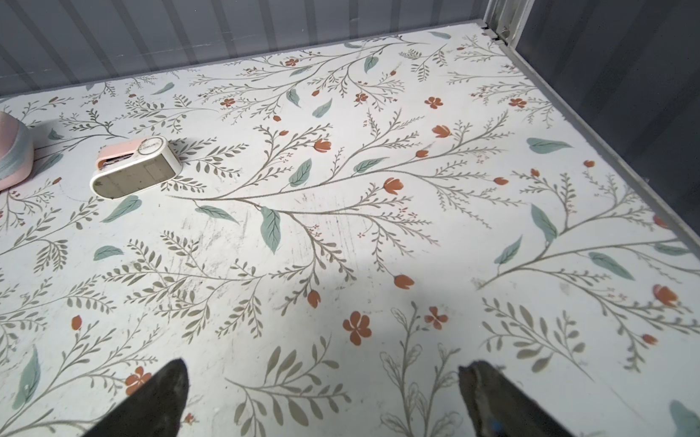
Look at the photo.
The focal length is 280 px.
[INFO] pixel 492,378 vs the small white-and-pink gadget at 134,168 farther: small white-and-pink gadget at 134,168
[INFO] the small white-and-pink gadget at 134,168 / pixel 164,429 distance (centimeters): 20.3
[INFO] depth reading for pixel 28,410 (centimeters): 14.7
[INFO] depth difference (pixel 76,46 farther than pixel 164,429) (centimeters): 25.7
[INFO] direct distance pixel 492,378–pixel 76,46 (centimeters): 53.0
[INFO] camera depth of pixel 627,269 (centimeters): 18.5
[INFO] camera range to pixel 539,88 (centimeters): 28.8
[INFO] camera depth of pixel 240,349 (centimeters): 16.3
